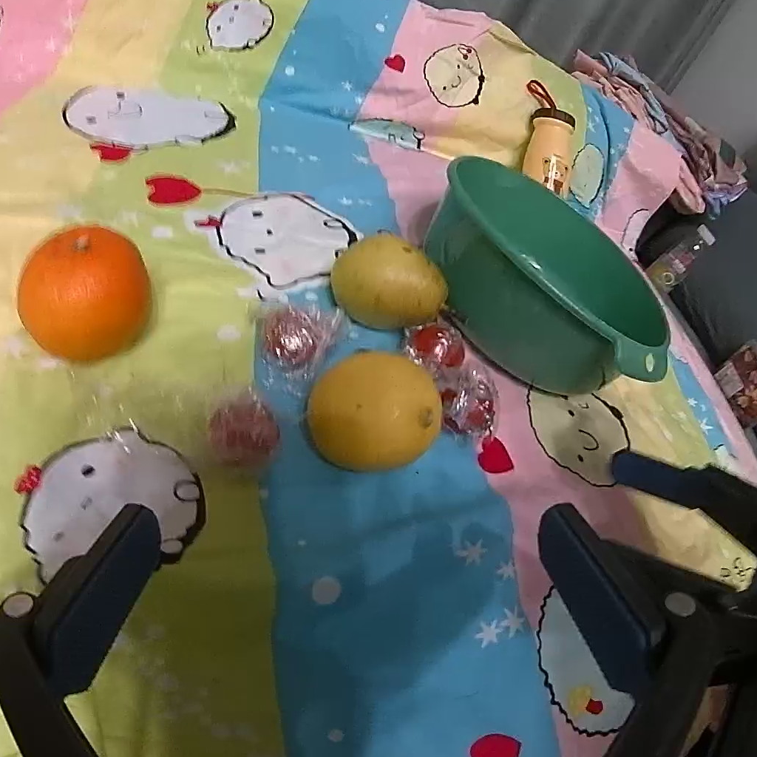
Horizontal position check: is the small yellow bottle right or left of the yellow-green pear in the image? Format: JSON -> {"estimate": "right"}
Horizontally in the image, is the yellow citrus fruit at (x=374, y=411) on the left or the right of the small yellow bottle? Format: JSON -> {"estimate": "left"}
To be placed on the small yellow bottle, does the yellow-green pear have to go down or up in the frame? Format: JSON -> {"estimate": "up"}
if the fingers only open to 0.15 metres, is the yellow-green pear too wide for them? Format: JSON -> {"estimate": false}
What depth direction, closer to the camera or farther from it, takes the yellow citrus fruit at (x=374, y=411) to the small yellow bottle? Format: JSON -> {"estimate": "farther"}
